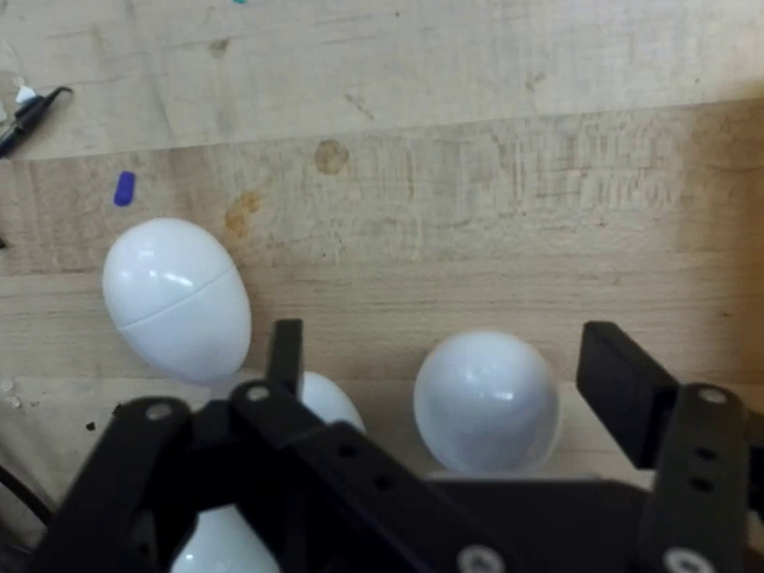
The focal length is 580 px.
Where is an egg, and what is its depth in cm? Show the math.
Location: (486, 395)
Edges: (414, 403), (558, 398)
Size in pixels = sqrt((558 - 414)^2 + (403 - 398)^2) = 144 px
Actual size ≈ 4.2 cm
Distance = focal length * actual size / size in pixels = 580 * 4.2 / 144 = 16.9 cm
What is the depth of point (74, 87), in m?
0.220
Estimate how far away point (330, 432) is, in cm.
9.8
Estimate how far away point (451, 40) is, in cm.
18.9
